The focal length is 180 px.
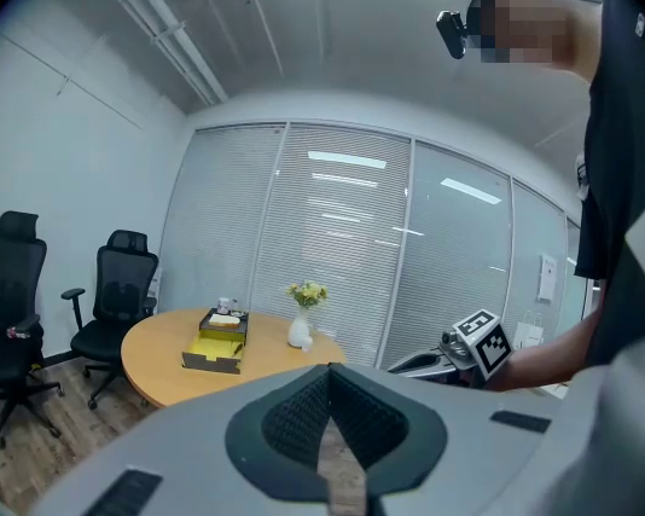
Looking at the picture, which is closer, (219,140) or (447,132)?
(447,132)

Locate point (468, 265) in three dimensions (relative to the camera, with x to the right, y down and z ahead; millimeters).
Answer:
(1170, 43, 1239)

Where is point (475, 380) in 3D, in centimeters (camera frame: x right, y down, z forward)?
(21.7, 16.9, 17.9)

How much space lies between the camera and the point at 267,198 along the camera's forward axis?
4.638 ft

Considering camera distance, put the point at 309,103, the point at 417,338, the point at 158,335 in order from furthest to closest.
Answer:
the point at 309,103
the point at 417,338
the point at 158,335

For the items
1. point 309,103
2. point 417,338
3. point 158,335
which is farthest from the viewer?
point 309,103

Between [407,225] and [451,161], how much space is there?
2.561 feet

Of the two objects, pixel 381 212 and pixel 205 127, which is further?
pixel 205 127

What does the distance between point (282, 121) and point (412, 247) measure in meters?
1.57

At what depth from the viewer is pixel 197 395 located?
0.35m

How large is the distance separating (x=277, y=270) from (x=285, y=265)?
0.252 ft

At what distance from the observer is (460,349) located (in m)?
0.21

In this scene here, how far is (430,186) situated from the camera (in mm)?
1315

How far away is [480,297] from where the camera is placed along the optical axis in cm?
120.5

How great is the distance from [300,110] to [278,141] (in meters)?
0.40

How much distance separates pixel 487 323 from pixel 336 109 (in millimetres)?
1923

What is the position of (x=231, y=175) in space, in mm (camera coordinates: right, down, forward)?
(-811, -744, 1474)

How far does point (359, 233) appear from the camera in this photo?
1.34m

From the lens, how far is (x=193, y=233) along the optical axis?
146.7 centimetres

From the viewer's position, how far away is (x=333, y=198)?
137.3cm

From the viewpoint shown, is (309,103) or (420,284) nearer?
(420,284)

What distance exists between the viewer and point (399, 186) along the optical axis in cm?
133.6

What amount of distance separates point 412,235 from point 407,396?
141.3cm
